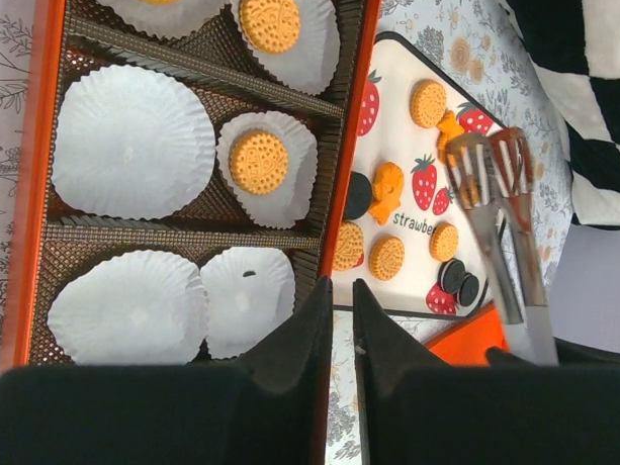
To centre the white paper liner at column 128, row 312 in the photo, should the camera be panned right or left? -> left
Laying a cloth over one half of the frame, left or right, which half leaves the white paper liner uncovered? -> right
